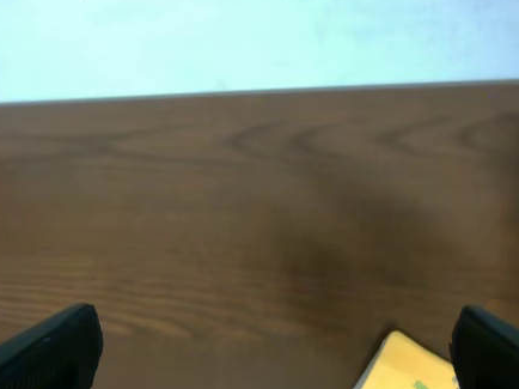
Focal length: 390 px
Question: What forward advance puts the fingertips level with the small yellow spiral-bound notebook seen at x=409, y=378? Round it.
Answer: Approximately 6 inches

Question: How far must the arm move sideways so the gripper is aligned with the small yellow spiral-bound notebook seen at x=409, y=378? Round it.
Answer: Right: 4 inches

Question: Give the vertical distance between the gripper's pointing direction and the small yellow spiral-bound notebook seen at x=409, y=378 in the hand-mounted camera view. Round it.
Answer: Down: 8 inches

